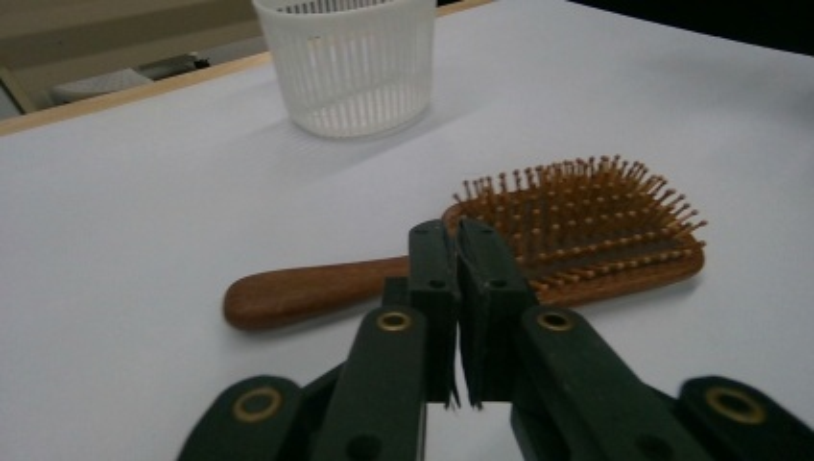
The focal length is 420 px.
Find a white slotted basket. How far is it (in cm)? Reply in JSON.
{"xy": [348, 45], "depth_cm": 27.6}
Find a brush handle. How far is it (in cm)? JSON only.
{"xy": [275, 298], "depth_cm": 19.4}
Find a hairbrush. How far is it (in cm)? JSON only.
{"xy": [588, 216], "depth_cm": 22.7}
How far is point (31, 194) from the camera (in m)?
0.29
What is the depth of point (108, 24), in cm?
114.7
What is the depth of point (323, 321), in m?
0.20
